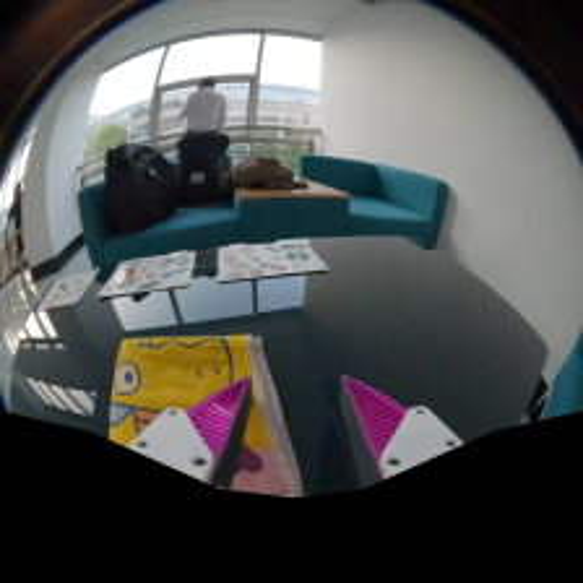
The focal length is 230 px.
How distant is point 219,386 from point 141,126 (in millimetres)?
3191

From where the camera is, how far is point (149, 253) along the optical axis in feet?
2.436

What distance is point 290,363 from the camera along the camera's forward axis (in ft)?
0.829

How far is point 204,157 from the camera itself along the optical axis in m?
0.978

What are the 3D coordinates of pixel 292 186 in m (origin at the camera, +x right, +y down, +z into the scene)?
(0.003, -0.443, 0.894)

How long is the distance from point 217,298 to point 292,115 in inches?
114.69

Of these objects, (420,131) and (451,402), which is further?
(420,131)

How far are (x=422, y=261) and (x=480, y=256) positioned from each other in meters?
0.734

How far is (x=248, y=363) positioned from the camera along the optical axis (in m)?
0.217

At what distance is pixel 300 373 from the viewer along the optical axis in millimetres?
240

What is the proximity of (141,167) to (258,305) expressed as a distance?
822mm

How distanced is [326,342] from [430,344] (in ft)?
0.512

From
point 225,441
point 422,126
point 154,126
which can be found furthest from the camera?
point 154,126

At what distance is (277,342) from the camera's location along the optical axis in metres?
0.279

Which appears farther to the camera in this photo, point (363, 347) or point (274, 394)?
point (363, 347)

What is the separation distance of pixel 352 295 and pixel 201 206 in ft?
3.070

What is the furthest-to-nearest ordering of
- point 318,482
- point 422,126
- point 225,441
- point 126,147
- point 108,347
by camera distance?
point 422,126, point 126,147, point 108,347, point 318,482, point 225,441

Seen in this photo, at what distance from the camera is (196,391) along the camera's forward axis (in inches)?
7.16

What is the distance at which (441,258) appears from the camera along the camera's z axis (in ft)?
1.782

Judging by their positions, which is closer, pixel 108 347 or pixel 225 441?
pixel 225 441

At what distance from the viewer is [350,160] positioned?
1.395 meters

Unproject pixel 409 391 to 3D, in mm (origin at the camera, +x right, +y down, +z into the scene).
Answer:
(134, 115, 215)

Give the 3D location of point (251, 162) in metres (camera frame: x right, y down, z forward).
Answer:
(-0.169, -0.529, 0.825)
